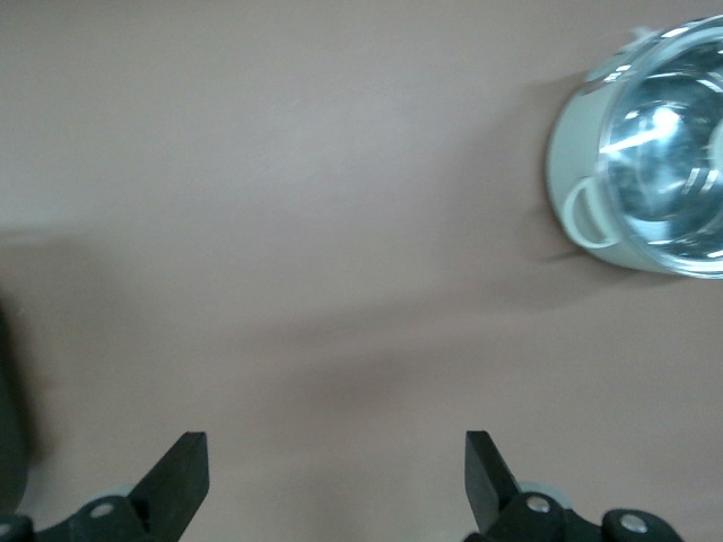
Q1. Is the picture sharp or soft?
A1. Slightly soft

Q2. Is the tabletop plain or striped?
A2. Plain

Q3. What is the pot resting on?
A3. The pot is on a plain, pale brownish surface.

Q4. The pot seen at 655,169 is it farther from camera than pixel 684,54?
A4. Yes

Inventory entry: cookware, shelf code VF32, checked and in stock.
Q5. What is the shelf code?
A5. VF32

